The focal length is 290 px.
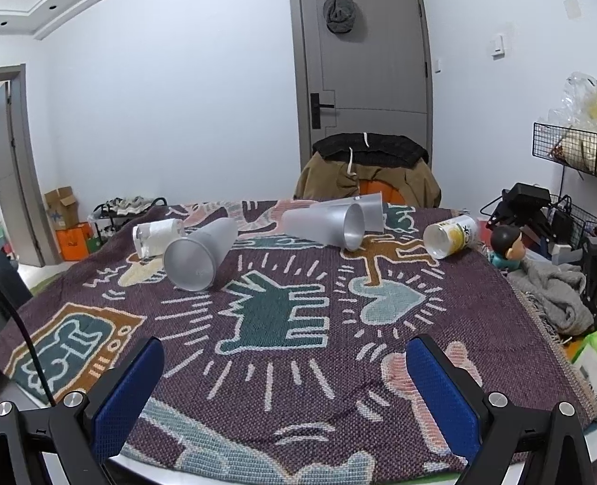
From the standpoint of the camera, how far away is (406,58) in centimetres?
152.4

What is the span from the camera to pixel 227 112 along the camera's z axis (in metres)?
1.76

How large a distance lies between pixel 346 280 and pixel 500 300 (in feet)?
0.80

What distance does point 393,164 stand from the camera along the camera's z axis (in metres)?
1.13

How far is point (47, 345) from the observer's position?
278mm

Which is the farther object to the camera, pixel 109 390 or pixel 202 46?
pixel 202 46

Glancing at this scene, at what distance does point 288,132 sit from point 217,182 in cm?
62.1

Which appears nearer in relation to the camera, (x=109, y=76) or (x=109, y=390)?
(x=109, y=390)

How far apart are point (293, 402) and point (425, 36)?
211.1 centimetres

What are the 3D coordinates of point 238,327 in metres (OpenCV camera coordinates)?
(-0.074, 0.105, 0.344)

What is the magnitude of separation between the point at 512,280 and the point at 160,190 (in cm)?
221.7

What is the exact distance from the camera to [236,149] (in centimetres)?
187.3

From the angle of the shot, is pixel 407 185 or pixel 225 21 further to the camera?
pixel 225 21

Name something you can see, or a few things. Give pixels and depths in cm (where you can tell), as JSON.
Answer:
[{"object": "patterned cloth", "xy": [280, 354], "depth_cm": 29.9}, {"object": "frosted cup", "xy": [200, 254], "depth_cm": 39.7}, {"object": "white-labelled clear cup", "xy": [155, 234]}, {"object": "wire rack", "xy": [581, 142]}, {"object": "figurine", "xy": [511, 244], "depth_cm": 38.1}, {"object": "small yellow-print cup", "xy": [452, 234], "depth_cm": 45.1}]

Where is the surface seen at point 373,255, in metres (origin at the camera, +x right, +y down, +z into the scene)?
(0.133, 0.023, 0.502)

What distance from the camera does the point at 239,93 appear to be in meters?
1.71

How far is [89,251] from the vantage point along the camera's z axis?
2122mm

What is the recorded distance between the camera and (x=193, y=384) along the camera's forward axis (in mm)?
258
